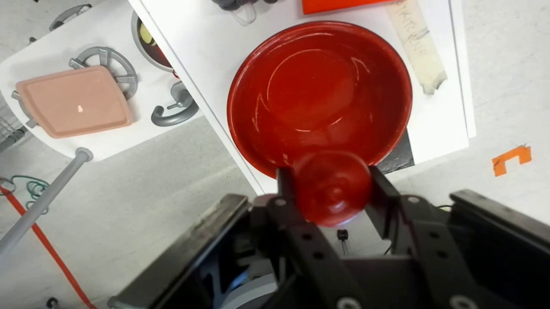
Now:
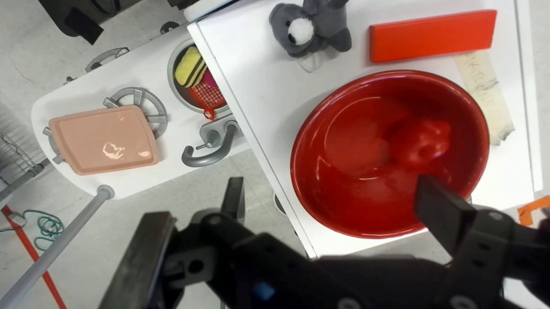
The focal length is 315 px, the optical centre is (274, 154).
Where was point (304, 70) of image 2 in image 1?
[239, 23]
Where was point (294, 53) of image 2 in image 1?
[225, 6]
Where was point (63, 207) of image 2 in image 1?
[50, 172]
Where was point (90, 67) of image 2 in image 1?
[52, 26]
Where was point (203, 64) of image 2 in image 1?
hidden
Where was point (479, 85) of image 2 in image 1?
[411, 35]
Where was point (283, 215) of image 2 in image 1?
hidden
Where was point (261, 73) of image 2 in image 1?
[197, 27]
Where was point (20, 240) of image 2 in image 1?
[12, 204]
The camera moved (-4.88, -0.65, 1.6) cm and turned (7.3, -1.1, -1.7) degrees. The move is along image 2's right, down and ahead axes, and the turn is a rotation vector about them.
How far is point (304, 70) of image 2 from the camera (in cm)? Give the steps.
Same point in image 1: (239, 23)
Lens distortion: small
Without the rotation = (239, 23) rotated by (-7.3, 1.1, 1.7) degrees = (250, 67)
Parallax in x = 250 - 304 = -54 px
Pixels from centre = 250 - 274 = -24 px
Depth = (focal length · move right - pixels from centre · move ahead) / parallax = (315 · (-4.88) - (-24) · 1.6) / (-54) = (-1537.2 - (-38.4)) / (-54) = -1498.8 / (-54) = 27.8 cm
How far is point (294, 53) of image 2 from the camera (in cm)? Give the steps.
Same point in image 1: (225, 6)
Lens distortion: small
Without the rotation = (225, 6) rotated by (-7.3, 1.1, 1.7) degrees = (237, 52)
Parallax in x = 237 - 294 = -57 px
Pixels from centre = 237 - 274 = -37 px
Depth = (focal length · move right - pixels from centre · move ahead) / parallax = (315 · (-4.88) - (-37) · 1.6) / (-57) = (-1537.2 - (-59.2)) / (-57) = -1478 / (-57) = 25.9 cm
